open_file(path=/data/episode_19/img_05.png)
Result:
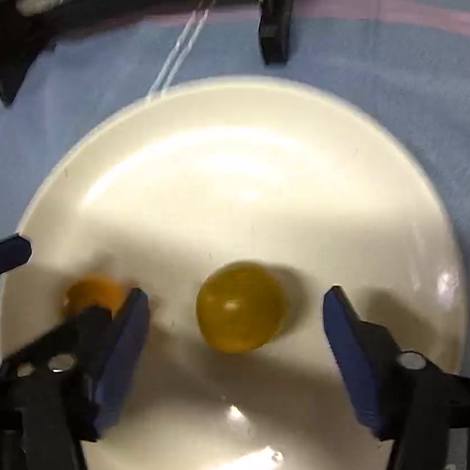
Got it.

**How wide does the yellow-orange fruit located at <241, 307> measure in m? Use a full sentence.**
The yellow-orange fruit located at <241, 307> has a width of 0.039 metres.

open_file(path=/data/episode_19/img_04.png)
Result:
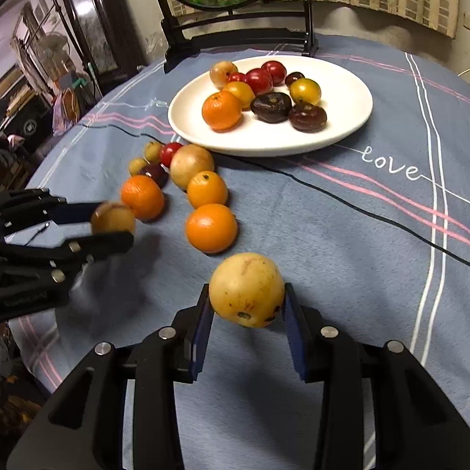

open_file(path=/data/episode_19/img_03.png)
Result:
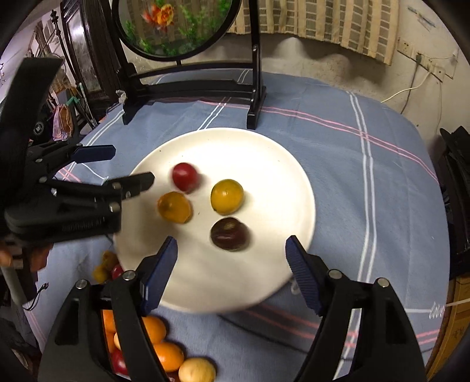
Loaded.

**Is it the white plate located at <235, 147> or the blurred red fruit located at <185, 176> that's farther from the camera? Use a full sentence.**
Of the two, the white plate located at <235, 147> and the blurred red fruit located at <185, 176>, the farther is the white plate.

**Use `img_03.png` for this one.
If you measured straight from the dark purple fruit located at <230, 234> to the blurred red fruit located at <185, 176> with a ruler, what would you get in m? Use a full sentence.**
The vector from the dark purple fruit located at <230, 234> to the blurred red fruit located at <185, 176> has a length of 0.091 metres.

